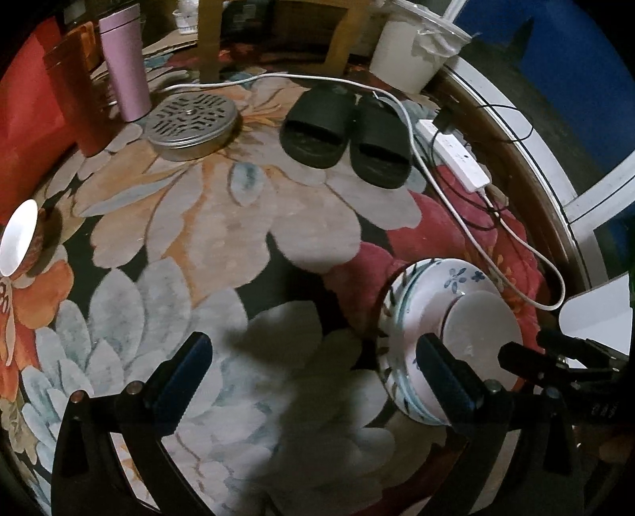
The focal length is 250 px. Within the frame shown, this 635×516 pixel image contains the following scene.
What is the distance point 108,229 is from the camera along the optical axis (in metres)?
0.218

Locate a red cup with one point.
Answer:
(74,99)

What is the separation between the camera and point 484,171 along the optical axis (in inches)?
18.20

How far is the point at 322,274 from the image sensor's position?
26.3cm

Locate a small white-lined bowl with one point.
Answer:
(18,242)

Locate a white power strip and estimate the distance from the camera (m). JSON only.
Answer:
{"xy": [456, 155], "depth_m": 0.394}

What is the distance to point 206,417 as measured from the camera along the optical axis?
0.179 meters

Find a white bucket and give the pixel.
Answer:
[413,51]

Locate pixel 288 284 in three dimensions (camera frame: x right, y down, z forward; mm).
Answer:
(-30, 27, 249)

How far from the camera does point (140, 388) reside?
6.1 cm

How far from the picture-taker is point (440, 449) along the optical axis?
20.4 centimetres

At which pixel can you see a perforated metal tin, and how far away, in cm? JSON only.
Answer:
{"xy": [190, 118], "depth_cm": 26.4}

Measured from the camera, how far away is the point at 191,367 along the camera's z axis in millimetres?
86

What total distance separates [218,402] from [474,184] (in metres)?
0.502

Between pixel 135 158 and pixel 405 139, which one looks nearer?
pixel 135 158

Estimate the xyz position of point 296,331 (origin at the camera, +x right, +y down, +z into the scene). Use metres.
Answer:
(-0.021, 0.072, 0.233)

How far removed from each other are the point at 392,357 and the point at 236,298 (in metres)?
0.159

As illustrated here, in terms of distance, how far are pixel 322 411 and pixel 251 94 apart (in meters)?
0.486

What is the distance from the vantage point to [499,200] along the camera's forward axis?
0.428 m

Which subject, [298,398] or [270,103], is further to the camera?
[270,103]

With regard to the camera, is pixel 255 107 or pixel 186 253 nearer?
pixel 186 253

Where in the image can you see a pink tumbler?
(126, 63)

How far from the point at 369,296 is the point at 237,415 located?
0.187 m
